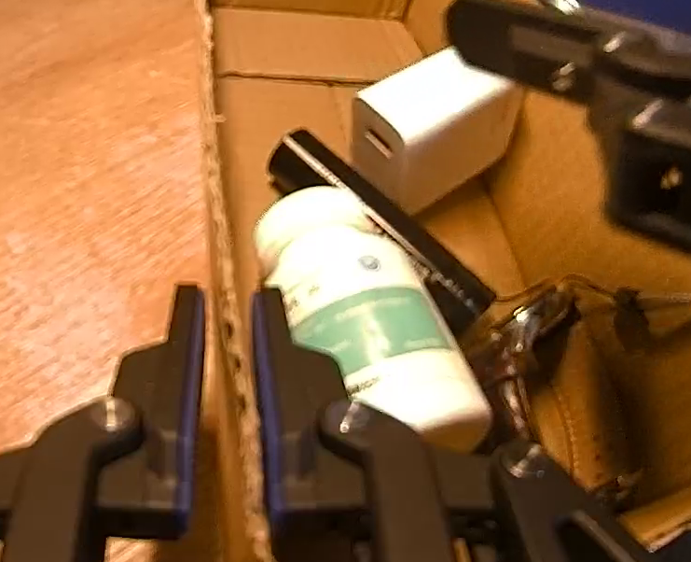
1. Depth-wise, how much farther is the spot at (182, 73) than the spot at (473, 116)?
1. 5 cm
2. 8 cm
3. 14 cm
1
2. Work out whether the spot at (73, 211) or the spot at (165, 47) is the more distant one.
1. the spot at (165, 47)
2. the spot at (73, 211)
1
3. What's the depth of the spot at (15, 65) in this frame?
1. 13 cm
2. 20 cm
2
